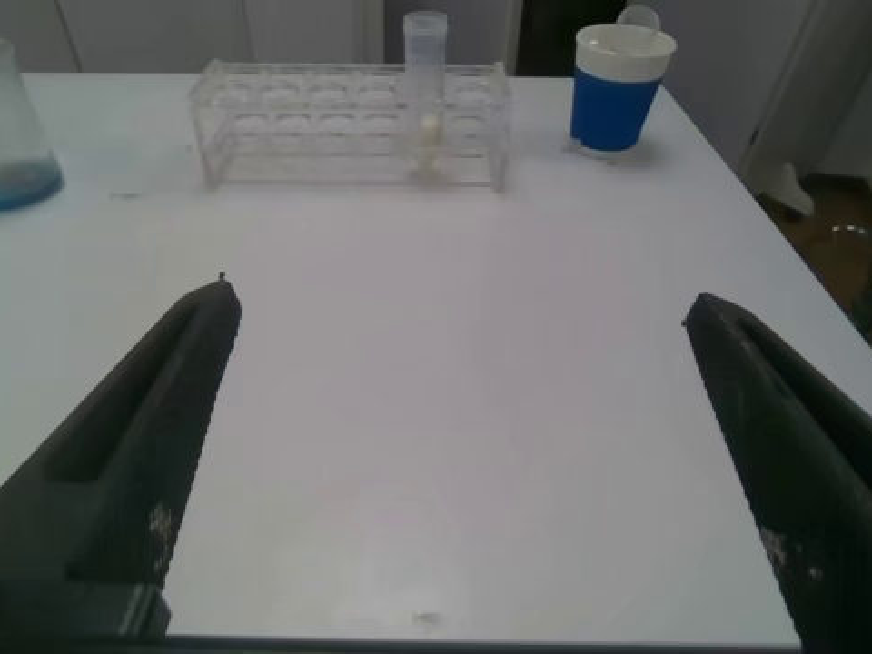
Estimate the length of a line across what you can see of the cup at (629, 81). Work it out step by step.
Actual size ≈ 6.7 cm
Opposite edges: (574, 78), (659, 84)
Apparent size = √((659 - 574)² + (84 - 78)²) = 85 px
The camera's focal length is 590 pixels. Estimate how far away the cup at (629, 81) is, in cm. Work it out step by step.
Distance = focal length · actual size / apparent size = 590 · 6.7 / 85 = 46.5 cm
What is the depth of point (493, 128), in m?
0.463
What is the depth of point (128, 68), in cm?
133.9
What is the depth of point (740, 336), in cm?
10.1
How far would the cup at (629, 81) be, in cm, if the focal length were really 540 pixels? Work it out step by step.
Distance = focal length · actual size / apparent size = 540 · 6.7 / 85 = 42.6 cm
